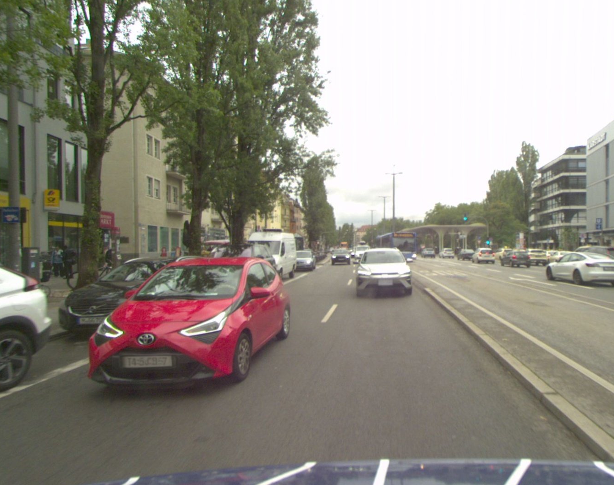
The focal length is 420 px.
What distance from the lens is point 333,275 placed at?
80.6ft

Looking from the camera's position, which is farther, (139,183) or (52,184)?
(139,183)

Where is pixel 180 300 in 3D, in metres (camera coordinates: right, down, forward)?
(-1.84, 0.91, 6.93)

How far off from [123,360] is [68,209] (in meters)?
26.0

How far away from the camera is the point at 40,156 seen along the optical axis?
83.8 feet

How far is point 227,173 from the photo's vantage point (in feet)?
84.3

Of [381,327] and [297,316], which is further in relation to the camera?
[297,316]

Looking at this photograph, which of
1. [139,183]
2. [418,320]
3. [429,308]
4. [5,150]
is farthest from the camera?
[139,183]

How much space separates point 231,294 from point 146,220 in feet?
122

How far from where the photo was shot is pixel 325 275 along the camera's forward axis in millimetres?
25890

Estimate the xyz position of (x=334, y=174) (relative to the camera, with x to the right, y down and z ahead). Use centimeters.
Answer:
(223, -469, 2907)

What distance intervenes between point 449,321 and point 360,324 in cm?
192

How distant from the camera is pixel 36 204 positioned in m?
25.3

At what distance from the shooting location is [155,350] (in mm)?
4653

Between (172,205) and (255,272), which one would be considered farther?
(172,205)

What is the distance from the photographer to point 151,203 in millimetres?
42357

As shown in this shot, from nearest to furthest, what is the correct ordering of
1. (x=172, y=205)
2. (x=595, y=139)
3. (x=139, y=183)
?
(x=139, y=183)
(x=172, y=205)
(x=595, y=139)

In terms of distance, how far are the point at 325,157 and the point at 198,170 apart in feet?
28.3

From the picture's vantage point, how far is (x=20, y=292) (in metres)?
6.02

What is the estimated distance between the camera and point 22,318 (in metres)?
5.83

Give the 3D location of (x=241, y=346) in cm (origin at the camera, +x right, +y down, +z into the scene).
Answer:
(-73, 128, 535)

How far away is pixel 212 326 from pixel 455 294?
915cm

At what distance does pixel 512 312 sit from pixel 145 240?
122 ft
